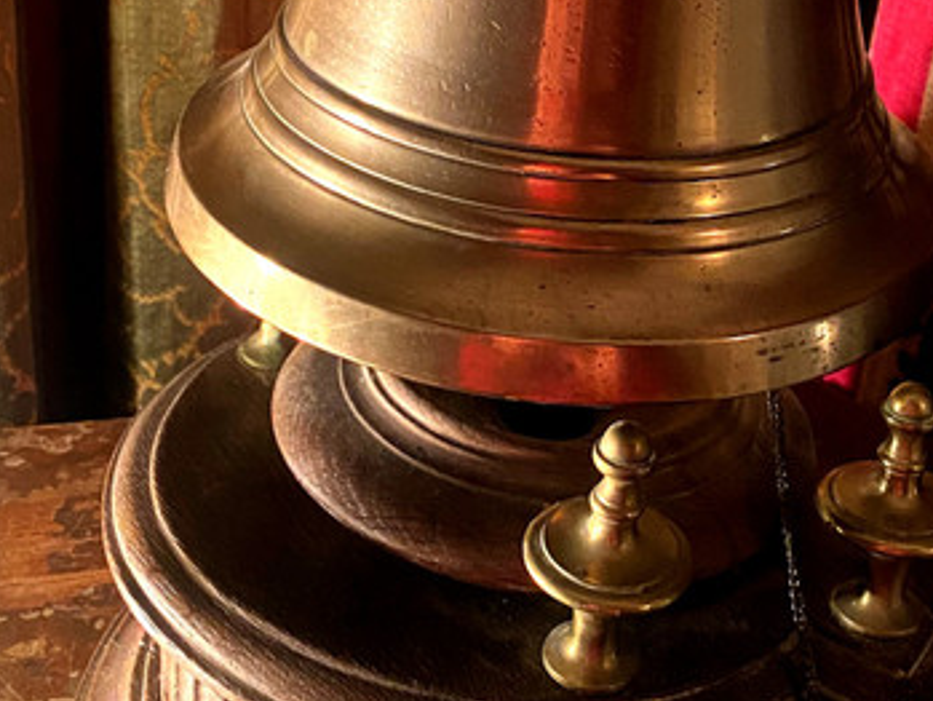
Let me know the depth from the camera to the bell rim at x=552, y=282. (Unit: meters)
0.536 meters

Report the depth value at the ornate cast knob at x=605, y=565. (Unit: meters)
0.537 meters

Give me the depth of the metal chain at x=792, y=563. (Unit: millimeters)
616 millimeters

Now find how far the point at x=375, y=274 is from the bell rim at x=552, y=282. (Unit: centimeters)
4.5 centimeters

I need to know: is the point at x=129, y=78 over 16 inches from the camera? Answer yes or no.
yes

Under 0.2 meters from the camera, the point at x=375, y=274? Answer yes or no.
no

